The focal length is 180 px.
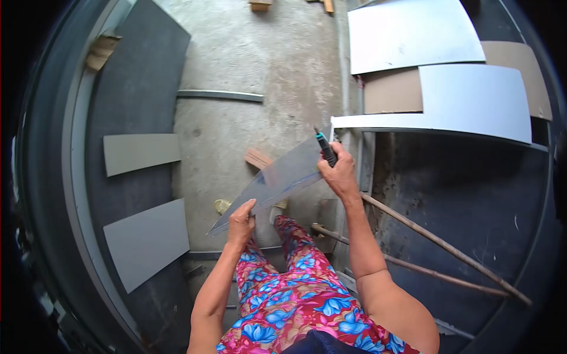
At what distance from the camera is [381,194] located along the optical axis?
4.466ft

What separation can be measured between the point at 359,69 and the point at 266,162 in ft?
2.624

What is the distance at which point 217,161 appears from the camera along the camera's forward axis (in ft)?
3.383

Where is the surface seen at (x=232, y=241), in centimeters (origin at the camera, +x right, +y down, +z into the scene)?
(-14.5, 16.1, 42.7)

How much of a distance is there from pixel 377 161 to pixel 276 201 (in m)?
1.274

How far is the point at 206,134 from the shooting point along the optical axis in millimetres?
994

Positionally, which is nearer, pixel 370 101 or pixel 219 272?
pixel 219 272

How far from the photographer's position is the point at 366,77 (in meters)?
0.921

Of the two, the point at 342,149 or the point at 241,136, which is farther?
the point at 241,136

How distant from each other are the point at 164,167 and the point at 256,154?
54.6 centimetres

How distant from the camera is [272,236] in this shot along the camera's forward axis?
1131 millimetres

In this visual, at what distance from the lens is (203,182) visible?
104.6cm

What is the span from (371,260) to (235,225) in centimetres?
32.8

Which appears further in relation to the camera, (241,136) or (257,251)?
(241,136)

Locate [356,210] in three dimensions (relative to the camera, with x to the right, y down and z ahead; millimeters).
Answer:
(129, 62, 334)

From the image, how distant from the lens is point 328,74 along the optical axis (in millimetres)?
1049

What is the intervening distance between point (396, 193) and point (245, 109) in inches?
48.79

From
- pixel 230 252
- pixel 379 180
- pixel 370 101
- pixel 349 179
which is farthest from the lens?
pixel 379 180

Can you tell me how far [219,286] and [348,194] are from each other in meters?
0.348

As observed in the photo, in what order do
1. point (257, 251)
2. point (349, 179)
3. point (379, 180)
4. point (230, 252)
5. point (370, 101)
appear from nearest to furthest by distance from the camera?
1. point (349, 179)
2. point (230, 252)
3. point (257, 251)
4. point (370, 101)
5. point (379, 180)

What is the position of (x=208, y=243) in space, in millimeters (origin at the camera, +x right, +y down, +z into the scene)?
(-536, 433, 1068)

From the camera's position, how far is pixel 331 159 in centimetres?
36.3

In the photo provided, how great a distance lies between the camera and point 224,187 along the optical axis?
106.0 cm
